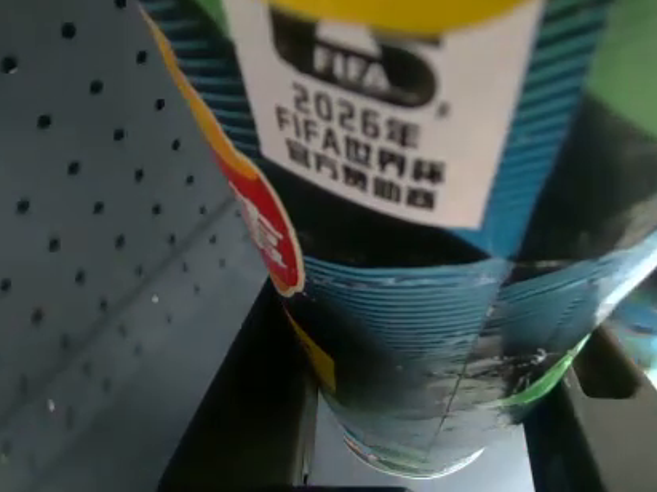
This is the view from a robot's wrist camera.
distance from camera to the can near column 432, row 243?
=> approx. 47 mm
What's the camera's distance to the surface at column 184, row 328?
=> approx. 299 mm
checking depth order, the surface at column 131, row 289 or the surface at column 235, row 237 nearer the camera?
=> the surface at column 131, row 289
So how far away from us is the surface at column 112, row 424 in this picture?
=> approx. 276 mm
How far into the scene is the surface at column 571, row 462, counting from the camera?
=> approx. 72 mm
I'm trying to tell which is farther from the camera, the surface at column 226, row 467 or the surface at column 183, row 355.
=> the surface at column 183, row 355
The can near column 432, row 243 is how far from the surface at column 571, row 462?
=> approx. 49 mm
